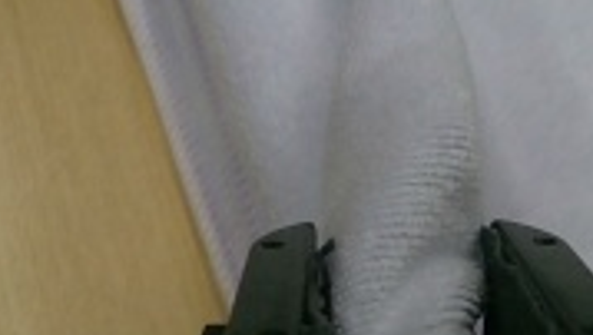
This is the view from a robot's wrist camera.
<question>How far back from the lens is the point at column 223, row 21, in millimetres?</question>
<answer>169 millimetres</answer>
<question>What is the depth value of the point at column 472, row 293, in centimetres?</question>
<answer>9.4 centimetres</answer>
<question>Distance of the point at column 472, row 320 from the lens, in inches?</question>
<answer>3.6 inches</answer>
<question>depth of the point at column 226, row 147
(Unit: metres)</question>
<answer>0.163 metres</answer>
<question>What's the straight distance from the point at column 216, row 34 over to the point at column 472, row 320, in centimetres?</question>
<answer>10.0 centimetres</answer>
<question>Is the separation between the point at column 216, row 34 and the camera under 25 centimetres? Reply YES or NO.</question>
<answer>YES</answer>
